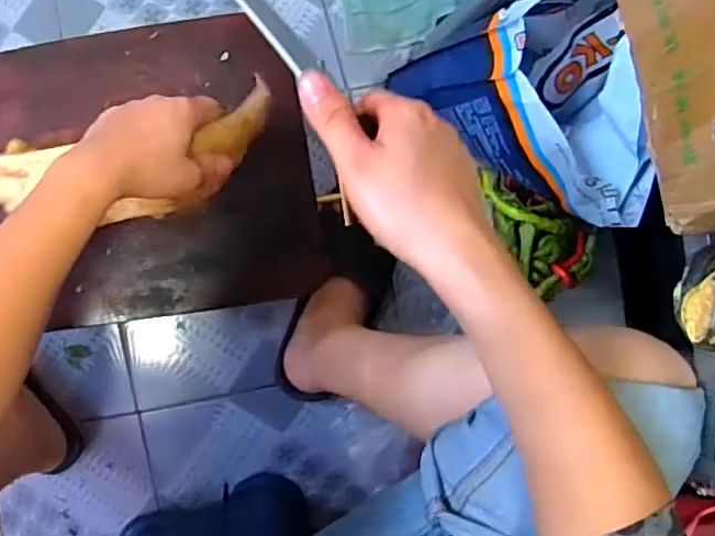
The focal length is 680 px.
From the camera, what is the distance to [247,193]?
626 millimetres

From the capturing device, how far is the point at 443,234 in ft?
1.044

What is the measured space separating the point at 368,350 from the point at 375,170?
293mm

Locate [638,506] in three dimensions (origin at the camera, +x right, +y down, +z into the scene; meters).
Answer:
(0.149, 0.116, 0.306)

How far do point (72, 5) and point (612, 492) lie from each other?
714 mm

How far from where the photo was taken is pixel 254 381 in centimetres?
74.2

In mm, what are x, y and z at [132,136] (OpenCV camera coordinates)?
(-145, -86, 417)

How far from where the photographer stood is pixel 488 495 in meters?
0.392

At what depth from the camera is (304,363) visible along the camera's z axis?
2.265 feet

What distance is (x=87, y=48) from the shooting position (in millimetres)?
536

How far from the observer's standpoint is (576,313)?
798mm

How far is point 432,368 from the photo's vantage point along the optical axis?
1.670 ft

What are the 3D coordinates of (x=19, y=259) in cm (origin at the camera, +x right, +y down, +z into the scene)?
(-18.2, -0.4, 33.4)

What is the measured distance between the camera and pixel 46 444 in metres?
0.616
